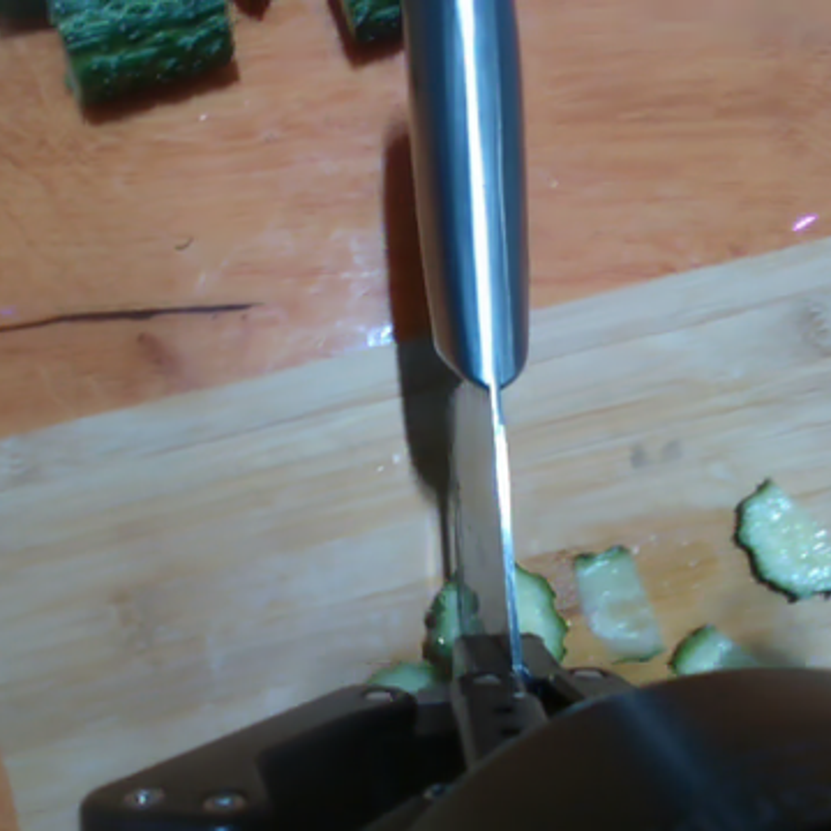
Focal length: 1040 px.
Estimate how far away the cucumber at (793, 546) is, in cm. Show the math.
Actual span: about 2.2 cm
Endpoints: (761, 579), (815, 525)
Span in the image = sqrt((815 - 761)^2 + (579 - 525)^2) = 76 px
Distance = focal length * actual span / span in the image = 1040 * 2.2 / 76 = 30.1 cm
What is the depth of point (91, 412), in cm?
33.8
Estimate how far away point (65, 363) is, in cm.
34.1
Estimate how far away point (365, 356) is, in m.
0.32
